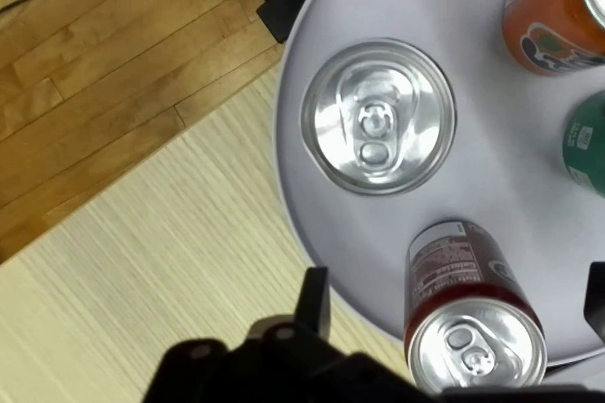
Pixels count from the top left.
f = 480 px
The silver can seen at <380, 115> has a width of 5.3 centimetres.
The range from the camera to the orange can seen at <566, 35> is 17.6 centimetres.
